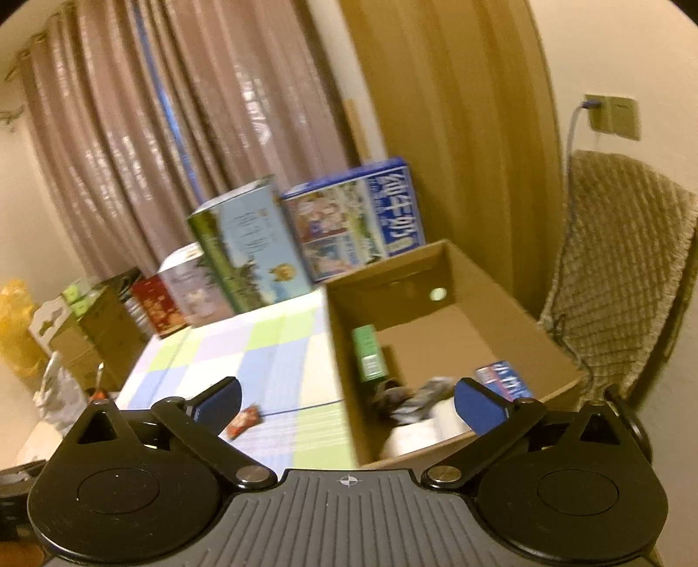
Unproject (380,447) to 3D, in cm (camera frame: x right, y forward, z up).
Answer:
(3.9, 35.6, -17.0)

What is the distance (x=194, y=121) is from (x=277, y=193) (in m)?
1.046

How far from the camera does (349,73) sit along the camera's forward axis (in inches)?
30.34

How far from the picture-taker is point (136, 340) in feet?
4.593

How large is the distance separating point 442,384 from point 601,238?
56.2cm

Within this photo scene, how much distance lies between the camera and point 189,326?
0.804 metres

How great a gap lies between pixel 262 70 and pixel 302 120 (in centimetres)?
32.6

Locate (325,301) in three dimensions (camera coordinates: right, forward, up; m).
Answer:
(-0.031, 0.465, 0.001)

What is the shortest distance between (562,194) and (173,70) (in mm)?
1698

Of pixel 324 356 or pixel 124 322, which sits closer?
pixel 324 356

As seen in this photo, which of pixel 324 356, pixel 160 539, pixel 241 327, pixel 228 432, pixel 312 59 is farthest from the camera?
pixel 312 59

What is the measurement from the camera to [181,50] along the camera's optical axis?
3.541ft

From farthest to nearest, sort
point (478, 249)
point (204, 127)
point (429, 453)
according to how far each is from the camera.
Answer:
point (204, 127) > point (478, 249) > point (429, 453)

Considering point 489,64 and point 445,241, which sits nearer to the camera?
point 445,241

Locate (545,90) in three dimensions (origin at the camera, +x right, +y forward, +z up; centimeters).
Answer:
(52.4, 61.0, 55.9)

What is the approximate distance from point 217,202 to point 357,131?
1.998ft

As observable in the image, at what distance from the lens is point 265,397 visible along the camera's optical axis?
0.523 m

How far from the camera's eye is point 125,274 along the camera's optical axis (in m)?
1.536

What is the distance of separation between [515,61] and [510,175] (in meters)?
0.319

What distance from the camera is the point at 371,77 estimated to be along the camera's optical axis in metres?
0.607

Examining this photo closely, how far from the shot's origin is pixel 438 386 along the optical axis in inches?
15.70

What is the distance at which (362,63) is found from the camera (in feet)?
1.932

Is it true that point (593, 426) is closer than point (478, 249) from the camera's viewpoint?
Yes
